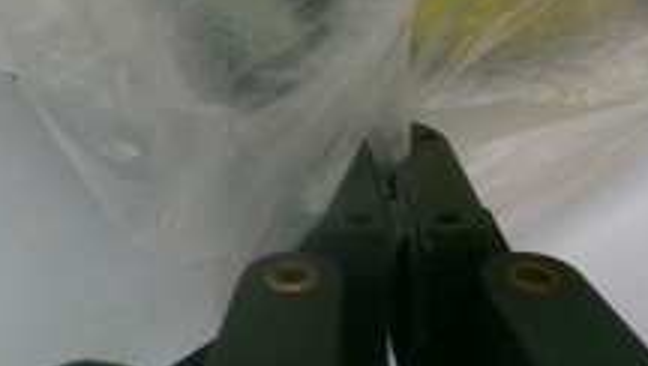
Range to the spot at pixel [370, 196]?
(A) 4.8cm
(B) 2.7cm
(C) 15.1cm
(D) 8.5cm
D
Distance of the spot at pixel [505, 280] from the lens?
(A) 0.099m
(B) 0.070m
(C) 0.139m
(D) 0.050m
B
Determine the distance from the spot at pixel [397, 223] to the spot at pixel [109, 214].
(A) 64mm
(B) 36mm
A
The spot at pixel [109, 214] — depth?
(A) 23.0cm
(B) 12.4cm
B
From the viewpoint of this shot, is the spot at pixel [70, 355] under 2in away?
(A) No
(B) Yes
A
